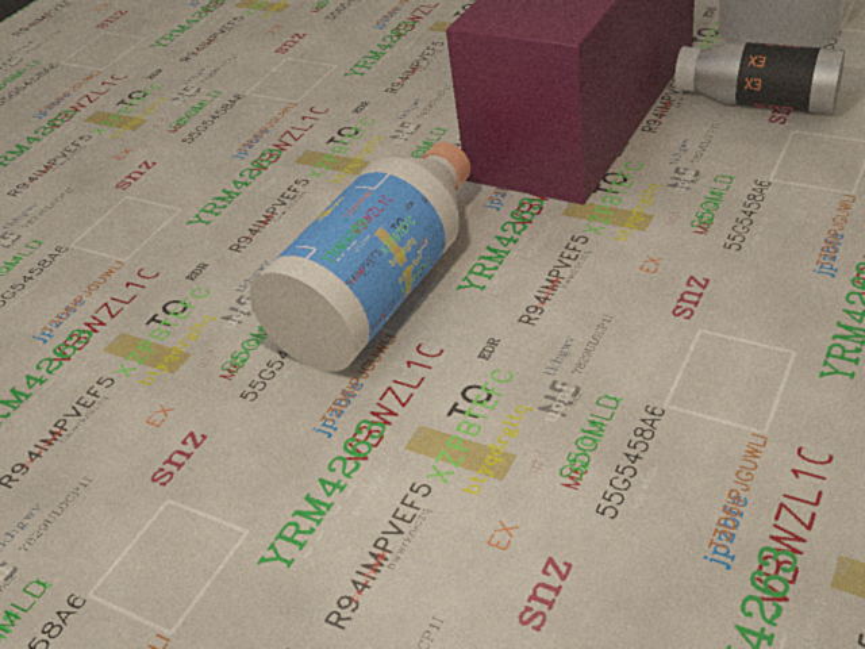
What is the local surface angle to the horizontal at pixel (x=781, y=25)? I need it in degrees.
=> 90 degrees
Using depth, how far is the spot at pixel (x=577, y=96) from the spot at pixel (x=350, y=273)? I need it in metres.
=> 0.182 m
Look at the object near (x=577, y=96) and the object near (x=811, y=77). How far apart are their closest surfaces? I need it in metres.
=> 0.011 m
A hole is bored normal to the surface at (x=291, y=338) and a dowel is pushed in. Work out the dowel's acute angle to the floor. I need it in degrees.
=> 0 degrees
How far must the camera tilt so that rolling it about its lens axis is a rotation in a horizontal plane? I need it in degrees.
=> 48 degrees
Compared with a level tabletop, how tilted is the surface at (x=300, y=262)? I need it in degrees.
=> 1 degree
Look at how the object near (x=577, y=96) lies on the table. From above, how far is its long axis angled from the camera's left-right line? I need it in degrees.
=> 61 degrees
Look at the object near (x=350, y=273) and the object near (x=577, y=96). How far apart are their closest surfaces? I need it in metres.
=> 0.027 m
